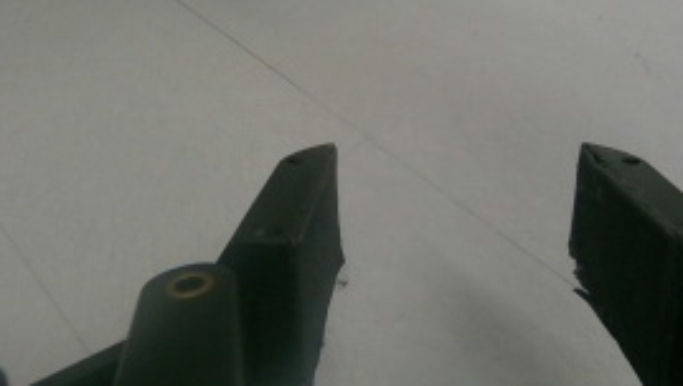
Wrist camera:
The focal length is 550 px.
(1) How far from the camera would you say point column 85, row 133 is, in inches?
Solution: 7.4
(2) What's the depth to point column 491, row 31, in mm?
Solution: 192
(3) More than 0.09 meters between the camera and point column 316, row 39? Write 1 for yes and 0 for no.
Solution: 1
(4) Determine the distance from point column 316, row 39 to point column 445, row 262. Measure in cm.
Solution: 10.0
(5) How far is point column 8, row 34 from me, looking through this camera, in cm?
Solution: 22.3
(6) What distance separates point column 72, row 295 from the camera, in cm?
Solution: 15.5
